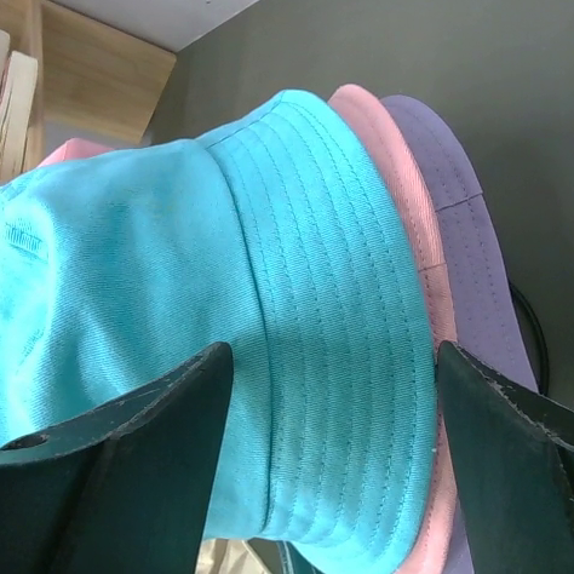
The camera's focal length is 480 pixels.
If the pink hat at (359, 107) and the teal hat at (253, 235) traded places, would the teal hat at (253, 235) then be on the right or left of the pink hat at (359, 107) in the photo?
Answer: Right.
Suppose the pink hat at (359, 107) is pushed on its right side, camera view. Does it slide toward the teal hat at (253, 235)?
Answer: Yes.
When handing tools across in bottom-to-top image order, which of the teal hat at (253, 235) or the pink hat at (359, 107) passes over last?
Answer: The pink hat.
